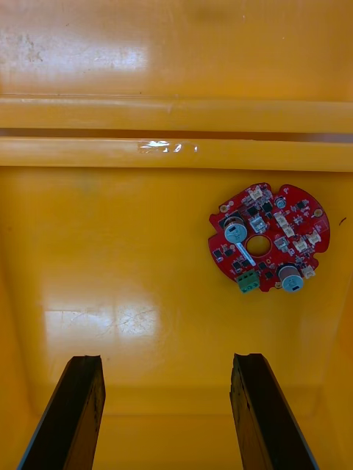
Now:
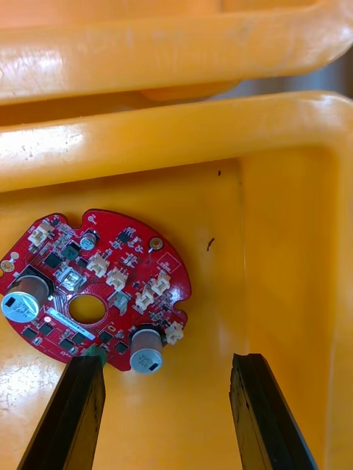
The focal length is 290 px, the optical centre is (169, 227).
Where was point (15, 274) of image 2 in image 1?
[226, 214]
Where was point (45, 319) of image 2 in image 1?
[231, 246]
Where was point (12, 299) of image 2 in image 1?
[234, 228]
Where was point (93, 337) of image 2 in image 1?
[254, 264]
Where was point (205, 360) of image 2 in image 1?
[312, 299]
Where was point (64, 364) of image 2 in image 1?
[228, 278]
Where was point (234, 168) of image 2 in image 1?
out of view
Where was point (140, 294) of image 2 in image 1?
[296, 242]
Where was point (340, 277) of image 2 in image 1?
out of view
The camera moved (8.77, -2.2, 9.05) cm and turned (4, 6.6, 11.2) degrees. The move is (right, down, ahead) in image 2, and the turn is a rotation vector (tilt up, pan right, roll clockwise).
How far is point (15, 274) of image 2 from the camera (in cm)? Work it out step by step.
In image 1: (226, 214)
Lens distortion: small
With the camera's turn undone = (226, 214) rotated by (-4, -6.6, -11.2) degrees = (190, 227)
Parallax in x = 190 - 15 = 175 px
Pixels from centre = 190 - 169 = 21 px
Depth = (focal length * move right - pixels from centre * move ahead) / parallax = (290 * 8.77 - 21 * 9.05) / 175 = (2543.3 - 190.05) / 175 = 2353.25 / 175 = 13.4 cm
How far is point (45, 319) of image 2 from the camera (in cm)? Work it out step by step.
In image 1: (231, 246)
Lens distortion: small
With the camera's turn undone = (231, 246) rotated by (-4, -6.6, -11.2) degrees = (202, 257)
Parallax in x = 202 - 45 = 157 px
Pixels from centre = 202 - 169 = 33 px
Depth = (focal length * move right - pixels from centre * move ahead) / parallax = (290 * 8.77 - 33 * 9.05) / 157 = (2543.3 - 298.65) / 157 = 2244.65 / 157 = 14.3 cm
